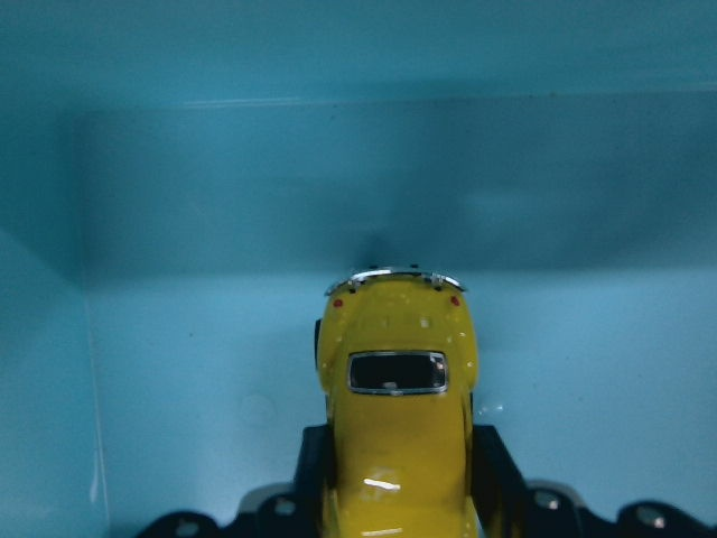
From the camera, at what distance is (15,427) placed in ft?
0.54

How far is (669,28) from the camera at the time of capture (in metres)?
0.14

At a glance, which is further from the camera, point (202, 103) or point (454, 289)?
point (202, 103)

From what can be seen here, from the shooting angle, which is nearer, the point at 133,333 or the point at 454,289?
the point at 454,289

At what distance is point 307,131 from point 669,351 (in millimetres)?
152

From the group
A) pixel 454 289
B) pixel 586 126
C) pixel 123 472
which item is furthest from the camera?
pixel 123 472

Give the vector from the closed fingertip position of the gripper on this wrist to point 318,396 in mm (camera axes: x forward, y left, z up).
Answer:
(38, 28, 9)

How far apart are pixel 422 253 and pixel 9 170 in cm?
13.8

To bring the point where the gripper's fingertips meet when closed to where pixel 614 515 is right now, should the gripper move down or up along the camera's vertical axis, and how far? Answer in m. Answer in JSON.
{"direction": "down", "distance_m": 0.035}

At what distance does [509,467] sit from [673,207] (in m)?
0.11

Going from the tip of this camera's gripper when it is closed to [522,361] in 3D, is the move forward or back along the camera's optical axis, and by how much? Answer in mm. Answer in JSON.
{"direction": "forward", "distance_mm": 32}

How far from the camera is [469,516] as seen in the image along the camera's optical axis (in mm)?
141

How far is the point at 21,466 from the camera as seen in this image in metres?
0.17

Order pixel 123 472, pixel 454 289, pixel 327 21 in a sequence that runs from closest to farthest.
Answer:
pixel 327 21 < pixel 454 289 < pixel 123 472

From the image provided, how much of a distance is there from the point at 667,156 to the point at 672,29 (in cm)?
5.1

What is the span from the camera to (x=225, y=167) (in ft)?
0.62

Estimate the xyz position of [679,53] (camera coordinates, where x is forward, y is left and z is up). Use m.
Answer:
(0.157, -0.096, 0.065)

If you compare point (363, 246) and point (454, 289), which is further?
point (363, 246)

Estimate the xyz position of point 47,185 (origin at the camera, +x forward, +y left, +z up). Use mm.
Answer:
(179, 108, 29)

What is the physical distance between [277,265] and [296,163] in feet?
0.12

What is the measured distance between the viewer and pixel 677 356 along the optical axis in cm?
18.8

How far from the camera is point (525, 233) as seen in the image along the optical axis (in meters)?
0.19

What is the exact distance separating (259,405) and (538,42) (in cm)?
15.5

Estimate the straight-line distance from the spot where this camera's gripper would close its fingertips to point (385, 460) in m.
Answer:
0.02

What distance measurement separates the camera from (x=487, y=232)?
0.612 feet

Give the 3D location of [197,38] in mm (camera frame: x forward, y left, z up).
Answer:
(136, 43, 60)

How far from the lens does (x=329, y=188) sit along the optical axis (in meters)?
0.19
